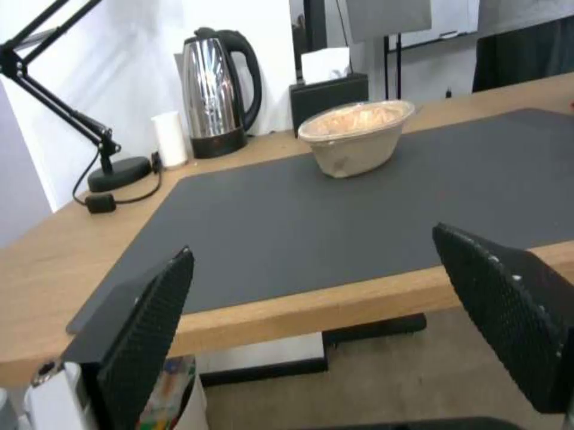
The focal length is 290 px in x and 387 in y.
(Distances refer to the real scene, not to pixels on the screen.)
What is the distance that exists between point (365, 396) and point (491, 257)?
1198 mm

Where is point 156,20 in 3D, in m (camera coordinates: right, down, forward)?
(-0.360, -0.399, 0.777)

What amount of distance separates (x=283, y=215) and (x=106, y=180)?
1.577 ft

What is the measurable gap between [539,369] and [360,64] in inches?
109.92

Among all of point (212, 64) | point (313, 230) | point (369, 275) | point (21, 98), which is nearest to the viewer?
point (369, 275)

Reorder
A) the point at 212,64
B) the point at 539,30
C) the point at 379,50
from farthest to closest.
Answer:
1. the point at 379,50
2. the point at 539,30
3. the point at 212,64

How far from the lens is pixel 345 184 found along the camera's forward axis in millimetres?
458

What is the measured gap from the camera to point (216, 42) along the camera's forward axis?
701 millimetres

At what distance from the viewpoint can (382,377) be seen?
3.941 feet

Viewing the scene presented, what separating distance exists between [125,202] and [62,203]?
55.6 centimetres

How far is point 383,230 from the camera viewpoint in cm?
33.1

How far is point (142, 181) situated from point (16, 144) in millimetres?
491

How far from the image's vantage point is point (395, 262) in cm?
28.0

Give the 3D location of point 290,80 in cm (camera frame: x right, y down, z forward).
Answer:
(0.1, -29.8, 84.4)

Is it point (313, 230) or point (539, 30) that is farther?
point (539, 30)

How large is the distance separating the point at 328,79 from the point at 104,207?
57.6cm

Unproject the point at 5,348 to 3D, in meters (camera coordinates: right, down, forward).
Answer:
(-0.261, 0.090, 0.262)

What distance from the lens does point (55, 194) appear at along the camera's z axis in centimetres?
90.7

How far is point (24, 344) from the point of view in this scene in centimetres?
26.3

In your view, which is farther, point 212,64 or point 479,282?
point 212,64

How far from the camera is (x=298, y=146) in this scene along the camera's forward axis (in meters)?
0.691

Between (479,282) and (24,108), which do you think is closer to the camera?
(479,282)

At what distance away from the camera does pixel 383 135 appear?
442mm
